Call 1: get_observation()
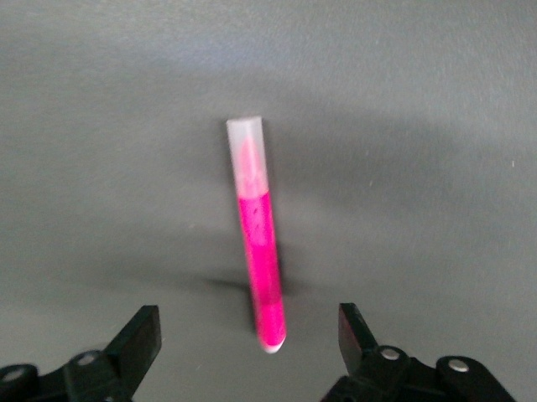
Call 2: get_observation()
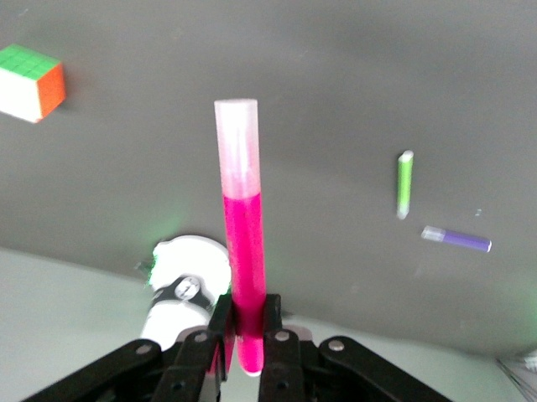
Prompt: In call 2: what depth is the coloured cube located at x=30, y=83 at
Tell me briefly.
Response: It's 40.1 cm away.

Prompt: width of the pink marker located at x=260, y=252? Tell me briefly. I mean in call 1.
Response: roughly 1.6 cm

